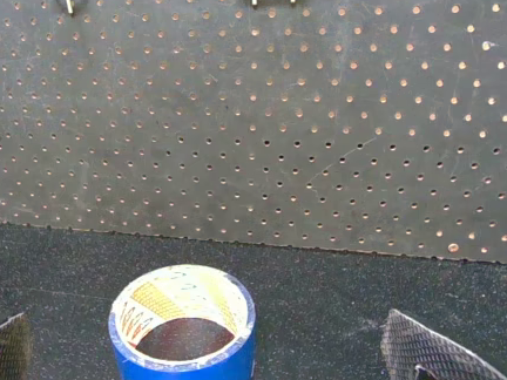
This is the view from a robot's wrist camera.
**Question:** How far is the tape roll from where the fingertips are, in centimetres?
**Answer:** 21.2 cm

